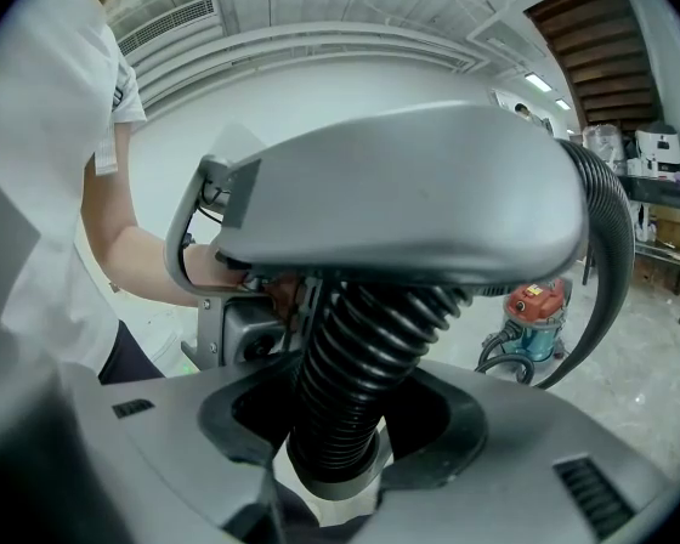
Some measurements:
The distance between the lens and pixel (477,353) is 0.87 m.
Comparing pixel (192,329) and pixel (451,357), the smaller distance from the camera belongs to pixel (451,357).
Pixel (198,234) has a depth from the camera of 1.48 m.
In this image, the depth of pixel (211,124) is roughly 1.23 m.
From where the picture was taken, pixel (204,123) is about 1.21 m away.
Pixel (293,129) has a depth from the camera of 1.43 m.
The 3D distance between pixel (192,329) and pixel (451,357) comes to 2.09 m.
